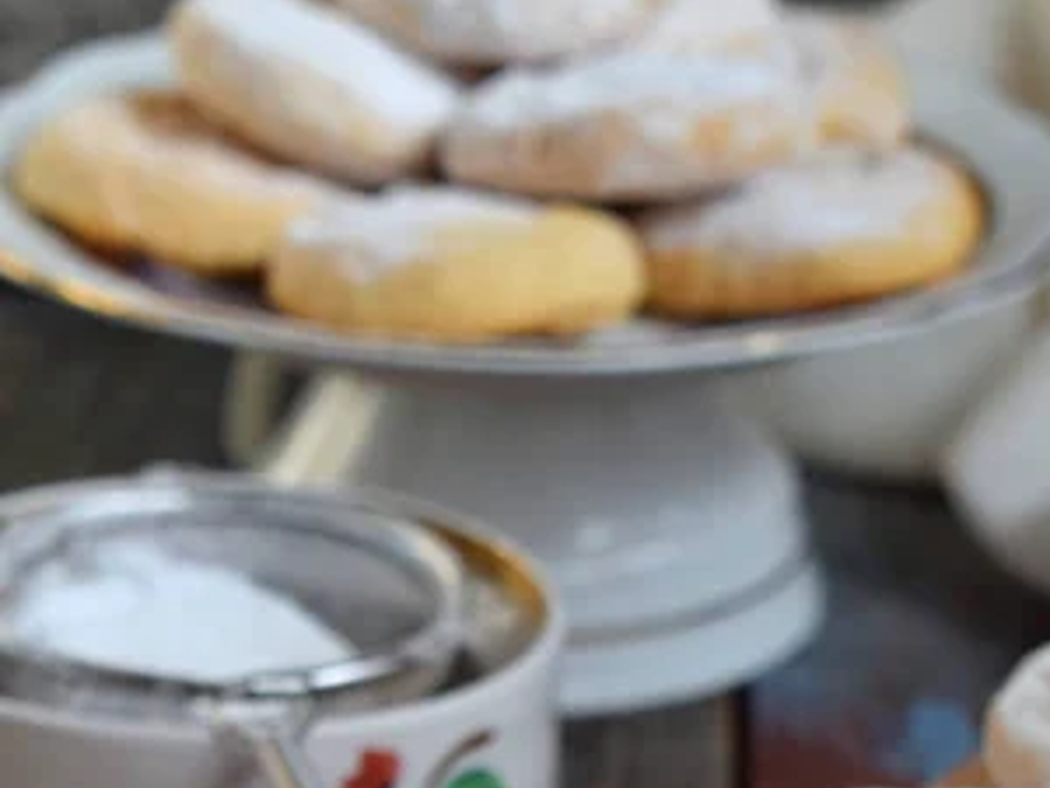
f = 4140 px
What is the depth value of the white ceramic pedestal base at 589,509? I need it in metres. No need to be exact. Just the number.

0.74

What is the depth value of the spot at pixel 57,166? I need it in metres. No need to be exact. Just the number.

0.71

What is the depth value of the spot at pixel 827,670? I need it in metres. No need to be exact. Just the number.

0.76

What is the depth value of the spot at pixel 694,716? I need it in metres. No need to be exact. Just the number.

0.74

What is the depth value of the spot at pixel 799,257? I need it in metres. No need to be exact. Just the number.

0.69

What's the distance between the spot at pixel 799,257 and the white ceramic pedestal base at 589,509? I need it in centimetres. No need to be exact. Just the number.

7

